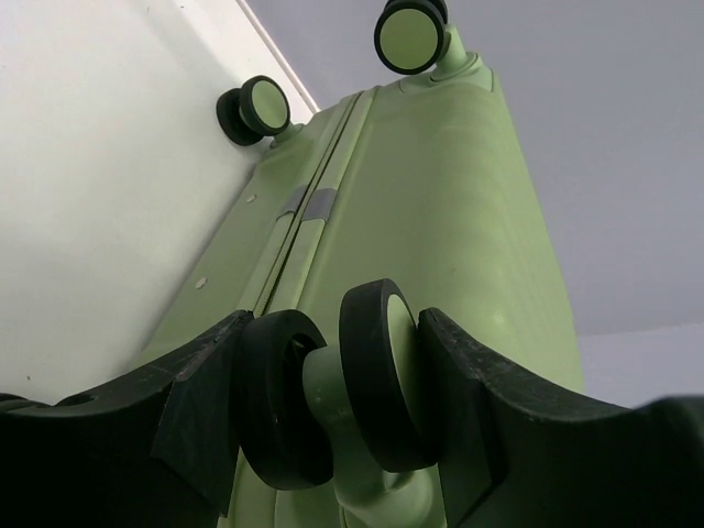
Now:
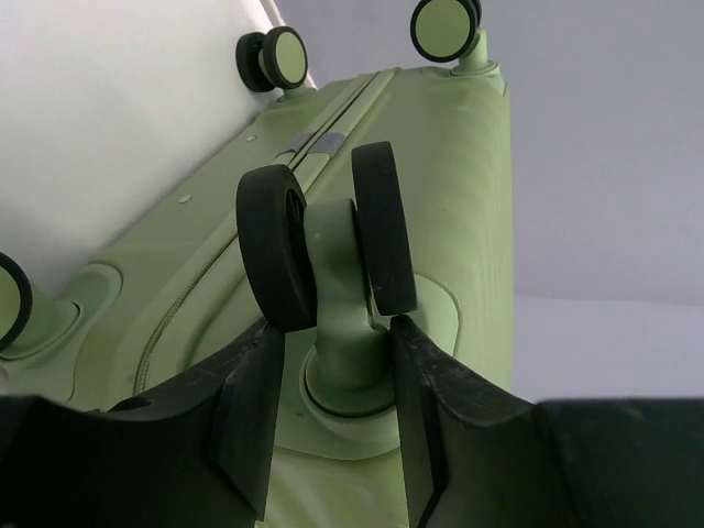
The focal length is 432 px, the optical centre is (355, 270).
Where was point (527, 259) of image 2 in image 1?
[582, 296]
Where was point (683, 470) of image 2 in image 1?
on the gripper
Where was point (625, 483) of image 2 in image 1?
on the gripper
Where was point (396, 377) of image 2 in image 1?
on the gripper
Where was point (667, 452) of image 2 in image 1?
on the gripper
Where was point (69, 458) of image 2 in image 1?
on the gripper
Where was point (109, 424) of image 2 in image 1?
on the gripper
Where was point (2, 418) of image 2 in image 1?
on the gripper
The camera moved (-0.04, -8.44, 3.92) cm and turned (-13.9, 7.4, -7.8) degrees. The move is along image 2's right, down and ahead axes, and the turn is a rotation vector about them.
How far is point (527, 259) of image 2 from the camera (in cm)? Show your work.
In image 1: (582, 296)
Lens distortion: small
Corrected for the turn = (582, 296) rotated by (13.9, -7.4, 7.8) degrees = (518, 218)
Shift in y = 218 - 259 = -41 px
Pixels from centre = 218 - 270 = -52 px
Depth = (focal length * move down - pixels from centre * move ahead) / shift = (432 * (-8.44) - (-52) * 3.92) / (-41) = (-3646.08 - (-203.84)) / (-41) = -3442.24 / (-41) = 84.0 cm
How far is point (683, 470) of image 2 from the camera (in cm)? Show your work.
In image 1: it moves with the camera, so can't triangulate
Depth: about 3.1 cm
